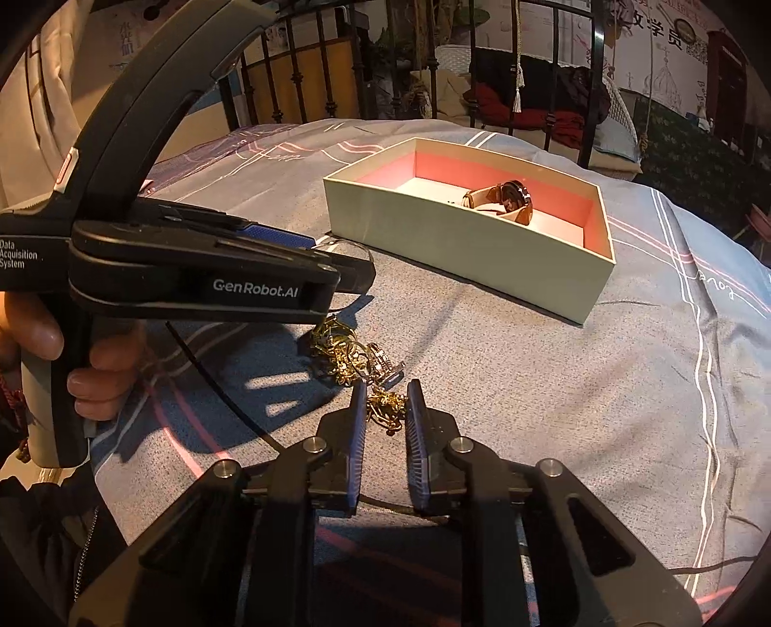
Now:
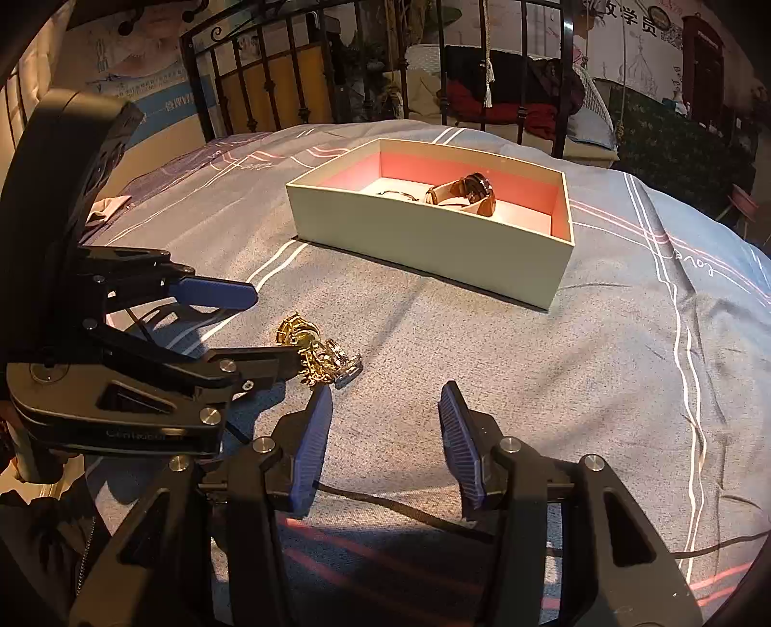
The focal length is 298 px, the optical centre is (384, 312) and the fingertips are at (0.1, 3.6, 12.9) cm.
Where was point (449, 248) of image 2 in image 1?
[491, 256]
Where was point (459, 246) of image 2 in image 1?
[501, 255]
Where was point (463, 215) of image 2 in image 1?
[502, 222]
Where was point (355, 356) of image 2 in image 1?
[397, 362]
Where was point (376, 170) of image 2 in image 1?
[410, 169]
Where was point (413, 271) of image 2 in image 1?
[452, 276]
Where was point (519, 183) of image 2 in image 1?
[554, 193]
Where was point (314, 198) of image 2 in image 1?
[352, 194]
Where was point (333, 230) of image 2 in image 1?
[370, 228]
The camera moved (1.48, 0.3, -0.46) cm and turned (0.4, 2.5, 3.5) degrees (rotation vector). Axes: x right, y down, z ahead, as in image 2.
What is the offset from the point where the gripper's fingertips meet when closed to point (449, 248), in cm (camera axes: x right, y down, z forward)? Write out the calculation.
Match in image 1: (491, 256)
Lens distortion: too large to triangulate
Depth by eye ≈ 17.0 cm
Right of the camera ≈ 3.9 cm
Down from the camera ≈ -3.8 cm
From the fingertips = (right, down, depth) - fingertips = (3.9, -3.8, 17.0) - (0.1, 3.6, 12.9) = (3.8, -7.4, 4.1) cm
If I closed now, would that point be between the fingertips? no
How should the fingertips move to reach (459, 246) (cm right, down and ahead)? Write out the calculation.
Match in image 1: (501, 255)
Lens distortion: too large to triangulate
Depth by eye ≈ 16.7 cm
Right of the camera ≈ 4.4 cm
Down from the camera ≈ -3.8 cm
From the fingertips = (right, down, depth) - fingertips = (4.4, -3.8, 16.7) - (0.1, 3.6, 12.9) = (4.3, -7.4, 3.8) cm
If I closed now, would that point be between the fingertips? no
